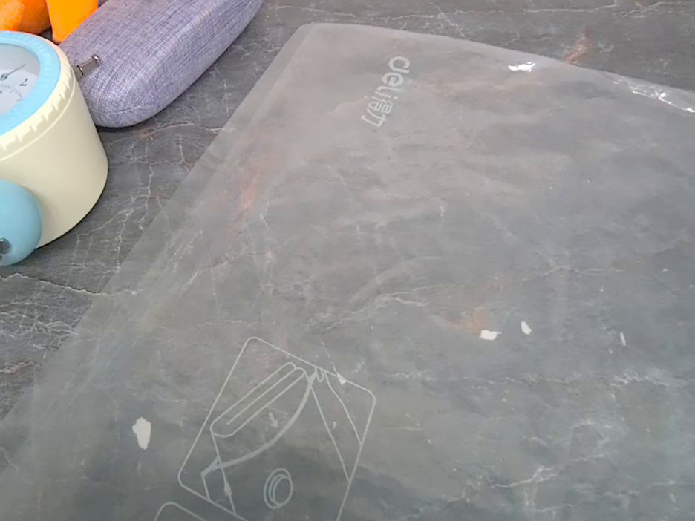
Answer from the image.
[request] Is the spot at pixel (131, 361) more than 7 centimetres from where the picture was taken? Return a boolean.
[reply] True
[request] How far away from the viewer does the spot at pixel (62, 289) sit?
[reply] Approx. 18.2 centimetres.
[request] What's the z-distance of the spot at pixel (258, 516) from the camera?
[reply] Approx. 14.2 centimetres.
[request] distance from camera to the spot at pixel (566, 320)?
[reply] Approx. 20.6 centimetres.
[request] Let me know the depth of the spot at pixel (452, 323).
[reply] Approx. 19.8 centimetres.
[request] For this image, determine the depth of the spot at pixel (634, 493).
[reply] Approx. 16.8 centimetres.
